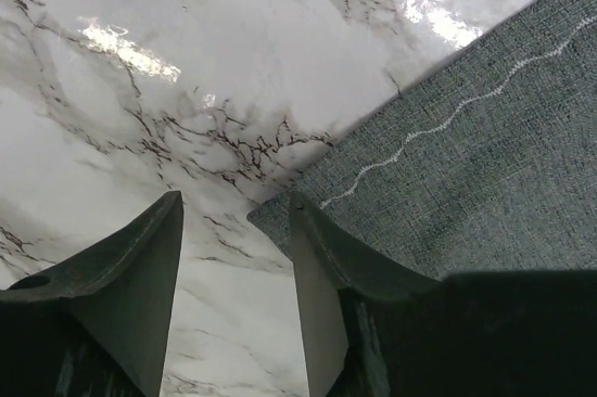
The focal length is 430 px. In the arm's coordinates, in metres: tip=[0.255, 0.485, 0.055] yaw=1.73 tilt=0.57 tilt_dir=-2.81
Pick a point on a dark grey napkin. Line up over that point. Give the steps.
Dark grey napkin: at (470, 174)
Where the gripper would land: (247, 167)
Error right in the picture ≈ 0.093 m
Error up in the picture ≈ -0.002 m
Picture right, in the arm's axes = (cos(yaw), sin(yaw)) = (cos(1.73), sin(1.73)) = (-0.159, 0.987)
Picture up, in the arm's axes = (-sin(yaw), cos(yaw)) = (-0.987, -0.159)
Move = error right × picture right + error up × picture up = 0.093 × (-0.159, 0.987) + (-0.002) × (-0.987, -0.159) = (-0.013, 0.092) m
New position = tip + move = (0.255, 0.485) + (-0.013, 0.092) = (0.242, 0.577) m
Length of the move = √((-0.013)² + 0.092²) = 0.093 m
Already lined up (within 0.02 m)? 0.093 ≥ 0.02, so no
